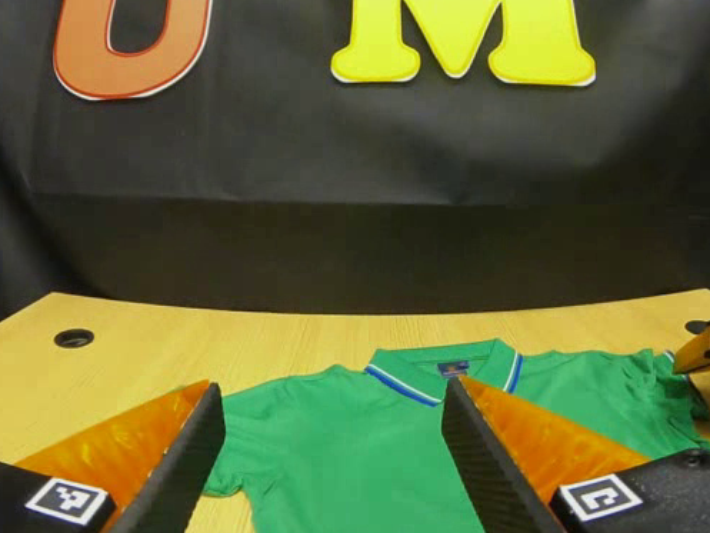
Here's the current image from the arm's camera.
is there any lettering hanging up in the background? yes, there is
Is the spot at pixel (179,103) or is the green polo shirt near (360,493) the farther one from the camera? the spot at pixel (179,103)
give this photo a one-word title laundry
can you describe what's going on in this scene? a green collared shirt is laid out on a light wooden table, with a gripper's two orange and black fingers reaching in from the bottom corners. behind the table hangs a black backdrop with big colorful letters on it, partly cut off at the top. something yellowish-brown pokes in at the right edge.
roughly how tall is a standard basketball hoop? the rim of a standard basketball hoop is 10 feet, or about 3.05 meters, off the ground.
